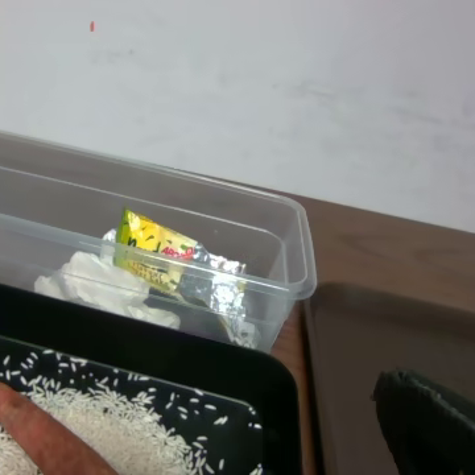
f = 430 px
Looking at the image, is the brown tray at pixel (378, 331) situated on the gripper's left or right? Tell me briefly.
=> Confirmed: right.
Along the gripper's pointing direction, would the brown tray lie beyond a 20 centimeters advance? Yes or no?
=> yes
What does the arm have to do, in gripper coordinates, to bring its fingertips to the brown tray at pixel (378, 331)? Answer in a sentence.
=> Move the gripper 17.9 centimeters to the right, 17.1 centimeters down and 23.5 centimeters forward.
